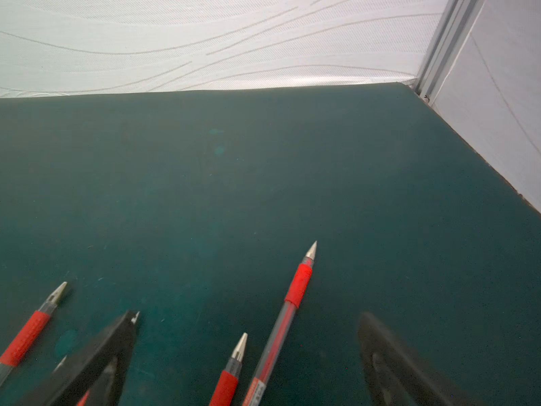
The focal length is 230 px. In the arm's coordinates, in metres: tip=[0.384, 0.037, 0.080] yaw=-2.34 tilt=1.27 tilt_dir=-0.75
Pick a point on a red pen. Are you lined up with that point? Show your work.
Red pen: pixel (226, 388)
Where the gripper would land if lowered straight down: (246, 369)
Gap right in the image ≈ -0.011 m
Gap up in the image ≈ -0.010 m
Image right, in the arm's axes = (cos(yaw), sin(yaw)) = (cos(-2.34), sin(-2.34)) = (-0.696, -0.718)
Image up, in the arm's axes = (-sin(yaw), cos(yaw)) = (0.718, -0.696)
Move = gap right × image right + gap up × image up = -0.011 × (-0.696, -0.718) + (-0.010) × (0.718, -0.696) = (0.000, 0.015) m
Target = tip + move = (0.384, 0.037) + (0.000, 0.015) = (0.384, 0.052) m
Length of the move = √(0.000² + 0.015²) = 0.015 m
Lined up (within 0.02 m)? 0.015 < 0.02, so yes
